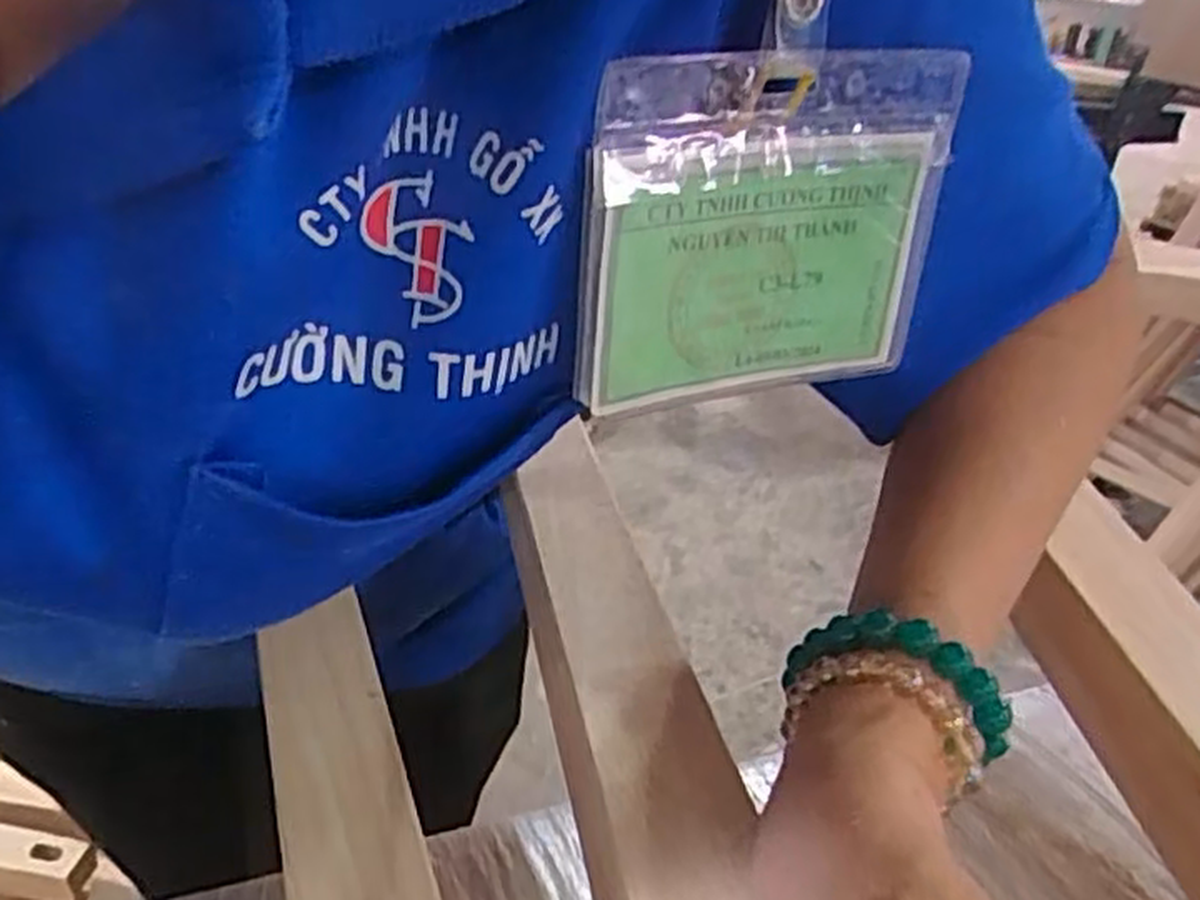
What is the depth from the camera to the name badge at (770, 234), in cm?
23.5
